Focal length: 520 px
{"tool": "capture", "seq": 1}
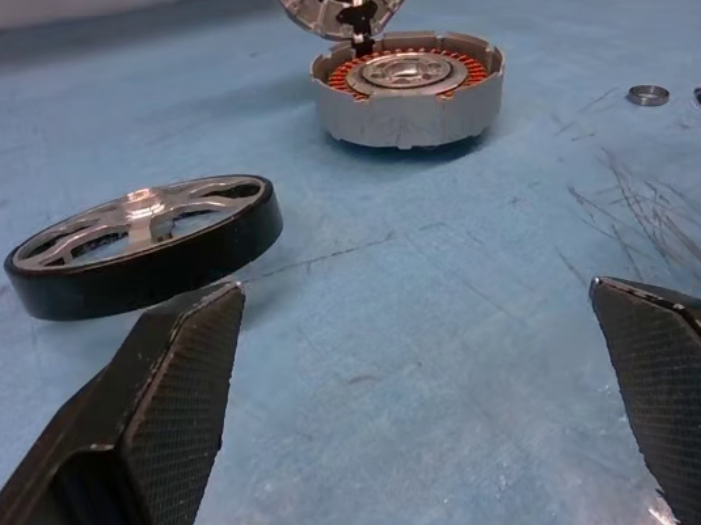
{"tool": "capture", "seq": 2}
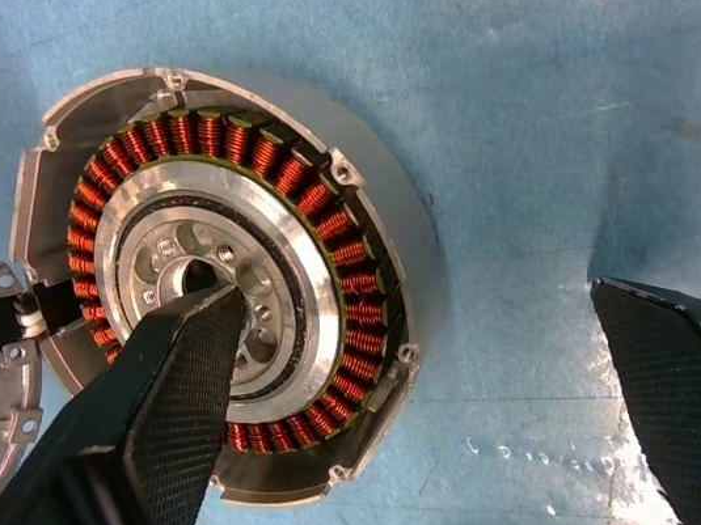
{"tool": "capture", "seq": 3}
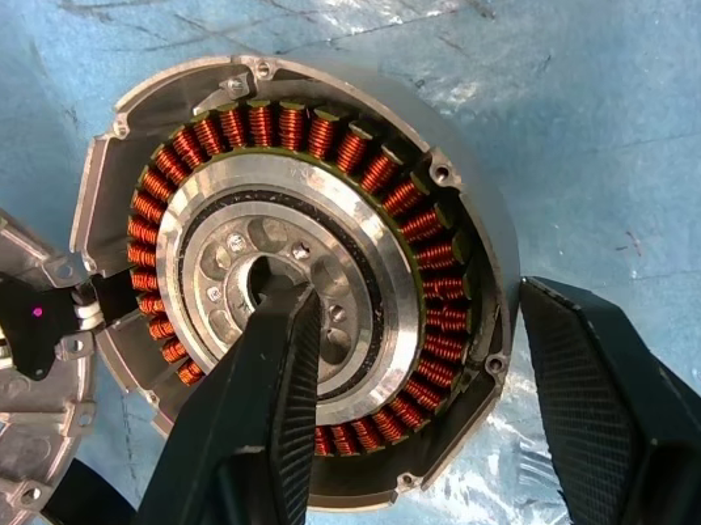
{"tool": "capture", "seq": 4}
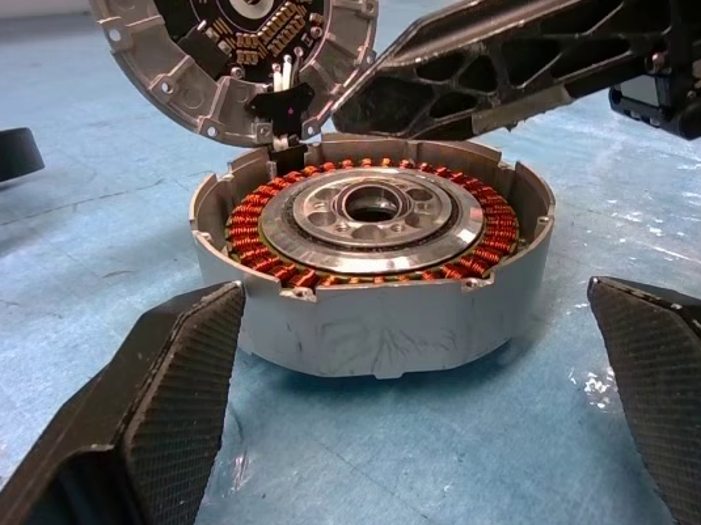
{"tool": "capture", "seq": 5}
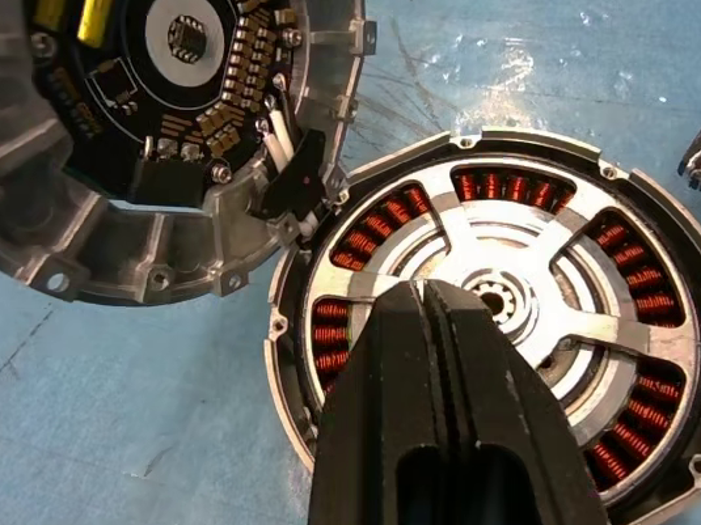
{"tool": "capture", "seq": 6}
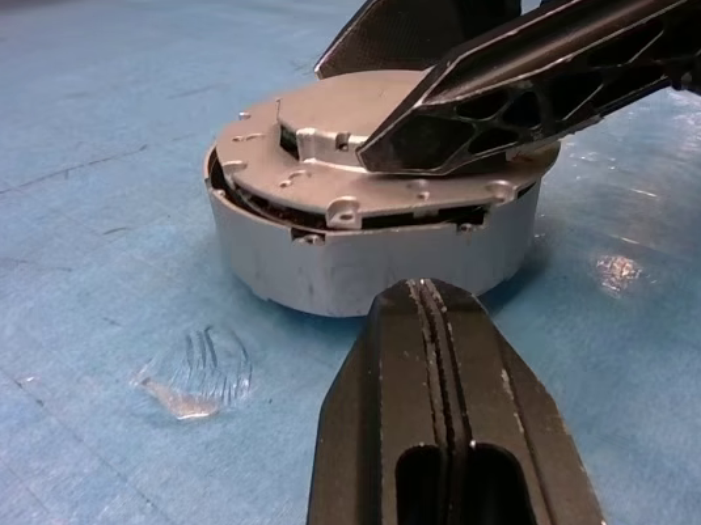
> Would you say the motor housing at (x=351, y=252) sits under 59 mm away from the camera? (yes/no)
no
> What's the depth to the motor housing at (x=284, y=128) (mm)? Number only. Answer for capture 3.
95
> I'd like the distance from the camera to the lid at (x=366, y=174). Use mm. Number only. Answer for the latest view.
120
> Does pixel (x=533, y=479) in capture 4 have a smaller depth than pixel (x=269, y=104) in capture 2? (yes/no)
no
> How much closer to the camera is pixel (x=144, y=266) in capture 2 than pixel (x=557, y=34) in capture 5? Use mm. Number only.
81
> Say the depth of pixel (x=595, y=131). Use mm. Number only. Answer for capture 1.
264
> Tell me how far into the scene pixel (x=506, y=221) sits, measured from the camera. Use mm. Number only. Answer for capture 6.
118
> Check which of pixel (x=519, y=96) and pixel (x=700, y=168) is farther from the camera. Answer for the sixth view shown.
pixel (x=700, y=168)
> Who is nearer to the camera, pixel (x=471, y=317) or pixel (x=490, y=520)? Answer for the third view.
pixel (x=471, y=317)
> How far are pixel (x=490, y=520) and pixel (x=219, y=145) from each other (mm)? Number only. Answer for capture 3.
136
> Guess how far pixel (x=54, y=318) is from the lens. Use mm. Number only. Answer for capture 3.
111
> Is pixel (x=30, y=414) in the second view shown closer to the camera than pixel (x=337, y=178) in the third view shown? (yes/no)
no
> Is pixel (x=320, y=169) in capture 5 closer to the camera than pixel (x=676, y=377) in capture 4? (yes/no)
no
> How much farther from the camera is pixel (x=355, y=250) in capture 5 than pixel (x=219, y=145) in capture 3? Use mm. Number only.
26
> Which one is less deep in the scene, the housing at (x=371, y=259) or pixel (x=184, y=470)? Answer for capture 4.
pixel (x=184, y=470)
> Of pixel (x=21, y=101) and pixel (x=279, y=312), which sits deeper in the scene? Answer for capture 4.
pixel (x=21, y=101)
